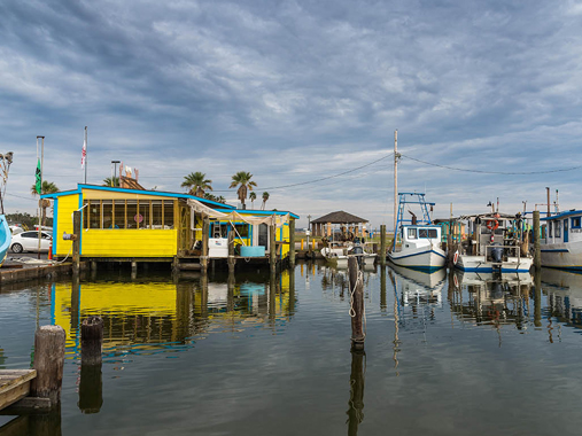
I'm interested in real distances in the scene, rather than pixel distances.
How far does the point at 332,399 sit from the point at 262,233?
2444 centimetres

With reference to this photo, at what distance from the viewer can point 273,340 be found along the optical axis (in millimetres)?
10354

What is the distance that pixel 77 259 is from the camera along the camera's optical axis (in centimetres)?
2324

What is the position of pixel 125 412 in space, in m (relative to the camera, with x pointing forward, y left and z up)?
(6.45, 2.38, -2.82)

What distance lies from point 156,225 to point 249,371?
19.1 meters

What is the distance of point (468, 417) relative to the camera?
6072 millimetres

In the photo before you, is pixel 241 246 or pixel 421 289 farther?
pixel 241 246

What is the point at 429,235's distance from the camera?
30212 millimetres

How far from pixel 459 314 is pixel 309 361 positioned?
6890mm

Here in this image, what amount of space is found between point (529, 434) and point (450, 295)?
12.6m

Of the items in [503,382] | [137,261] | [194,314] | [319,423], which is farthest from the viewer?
[137,261]

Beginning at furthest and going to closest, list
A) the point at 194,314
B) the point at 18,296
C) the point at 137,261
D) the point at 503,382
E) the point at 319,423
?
the point at 137,261 → the point at 18,296 → the point at 194,314 → the point at 503,382 → the point at 319,423

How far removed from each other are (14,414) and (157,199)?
2025cm

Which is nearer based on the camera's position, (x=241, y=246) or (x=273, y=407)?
(x=273, y=407)

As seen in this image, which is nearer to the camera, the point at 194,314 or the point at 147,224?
the point at 194,314

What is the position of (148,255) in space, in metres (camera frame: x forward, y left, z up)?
(25.26, 8.05, -2.13)

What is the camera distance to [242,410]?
642cm

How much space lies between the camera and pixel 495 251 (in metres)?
24.9

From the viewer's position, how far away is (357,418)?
616cm

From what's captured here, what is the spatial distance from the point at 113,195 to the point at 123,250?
3.22m

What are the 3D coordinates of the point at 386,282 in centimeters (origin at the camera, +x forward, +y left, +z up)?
(2240, -497, -339)

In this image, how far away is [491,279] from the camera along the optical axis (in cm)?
2299

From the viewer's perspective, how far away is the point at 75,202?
25.7 m
